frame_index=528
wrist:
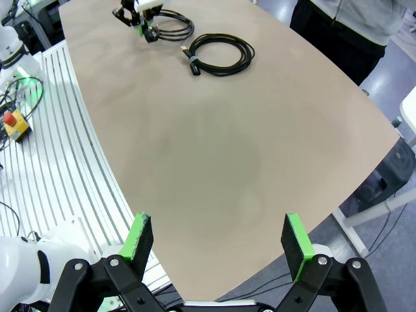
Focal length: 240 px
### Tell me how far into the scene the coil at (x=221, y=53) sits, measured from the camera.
about 53.2cm

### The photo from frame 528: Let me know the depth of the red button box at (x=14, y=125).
about 55.6cm

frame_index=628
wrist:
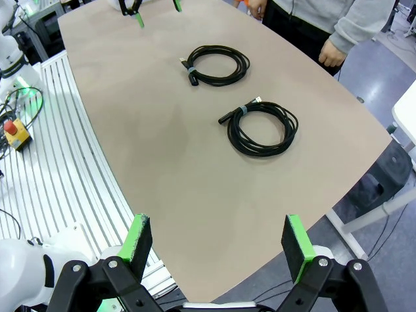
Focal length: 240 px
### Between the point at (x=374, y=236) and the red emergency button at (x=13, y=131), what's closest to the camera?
the red emergency button at (x=13, y=131)

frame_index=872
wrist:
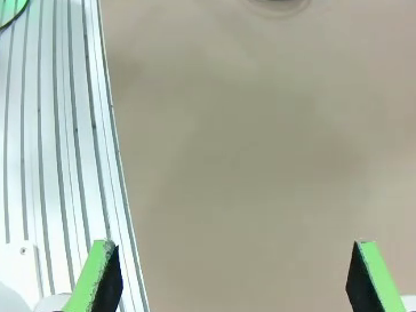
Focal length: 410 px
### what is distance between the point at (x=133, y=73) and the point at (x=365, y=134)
about 28.7cm

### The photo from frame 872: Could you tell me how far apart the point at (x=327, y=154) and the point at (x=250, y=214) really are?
about 11.2cm

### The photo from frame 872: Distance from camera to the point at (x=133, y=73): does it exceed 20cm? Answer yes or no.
yes

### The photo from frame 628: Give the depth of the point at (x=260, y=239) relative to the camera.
about 37.4cm

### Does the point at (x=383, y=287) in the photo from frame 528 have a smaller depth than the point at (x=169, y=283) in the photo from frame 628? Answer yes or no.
no

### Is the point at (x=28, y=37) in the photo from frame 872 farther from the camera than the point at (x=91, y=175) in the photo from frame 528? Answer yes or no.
yes

